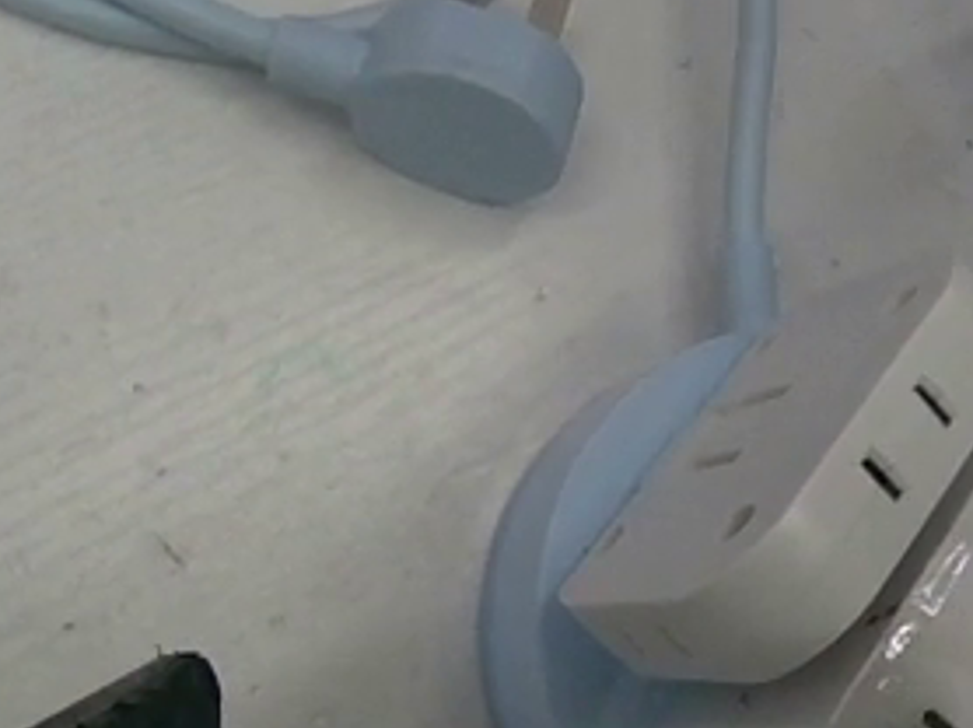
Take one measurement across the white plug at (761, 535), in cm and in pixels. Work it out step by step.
Actual size ≈ 6.6 cm
Endpoints: (646, 675), (971, 281)
Size in pixels = sqrt((971 - 646)^2 + (675 - 281)^2) = 511 px
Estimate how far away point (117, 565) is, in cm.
20.7
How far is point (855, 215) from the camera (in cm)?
27.5
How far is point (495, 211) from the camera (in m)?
0.244
